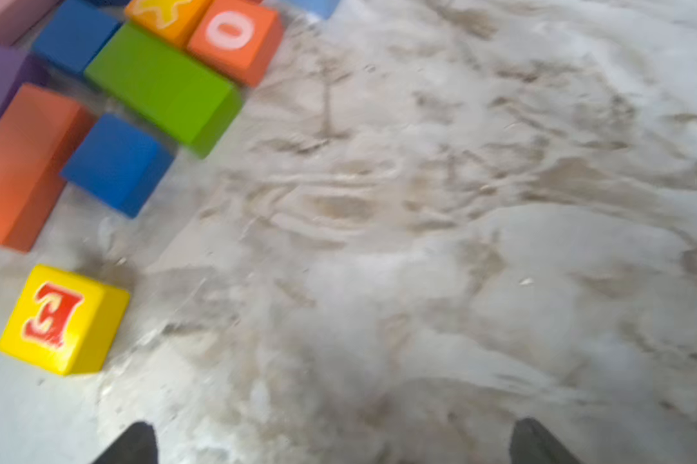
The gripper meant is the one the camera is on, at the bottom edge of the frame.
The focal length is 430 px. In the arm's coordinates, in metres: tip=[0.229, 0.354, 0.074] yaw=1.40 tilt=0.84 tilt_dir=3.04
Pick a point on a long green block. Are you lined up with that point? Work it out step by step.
Long green block: at (161, 83)
Going straight down, the gripper lands at: (350, 421)
Error right in the image ~ -0.075 m
Error up in the image ~ 0.116 m
Image right, in the arm's axes = (cos(yaw), sin(yaw)) = (cos(1.40), sin(1.40)) = (0.170, 0.985)
Image up, in the arm's axes = (-sin(yaw), cos(yaw)) = (-0.985, 0.170)
Move = error right * image right + error up * image up = -0.075 * (0.170, 0.985) + 0.116 * (-0.985, 0.170) = (-0.127, -0.054) m
Goal = tip + move = (0.229, 0.354) + (-0.127, -0.054) = (0.102, 0.300) m
Length of the move = sqrt((-0.127)**2 + (-0.054)**2) = 0.138 m
Lined up (within 0.02 m)? 0.138 >= 0.02, so no
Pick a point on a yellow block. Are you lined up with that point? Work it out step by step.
Yellow block: at (67, 314)
Going straight down, the gripper lands at: (350, 421)
Error right in the image ~ -0.094 m
Error up in the image ~ 0.031 m
Image right, in the arm's axes = (cos(yaw), sin(yaw)) = (cos(1.40), sin(1.40)) = (0.170, 0.985)
Image up, in the arm's axes = (-sin(yaw), cos(yaw)) = (-0.985, 0.170)
Move = error right * image right + error up * image up = -0.094 * (0.170, 0.985) + 0.031 * (-0.985, 0.170) = (-0.047, -0.087) m
Goal = tip + move = (0.229, 0.354) + (-0.047, -0.087) = (0.182, 0.267) m
Length of the move = sqrt((-0.047)**2 + (-0.087)**2) = 0.099 m
Lined up (within 0.02 m)? 0.099 >= 0.02, so no
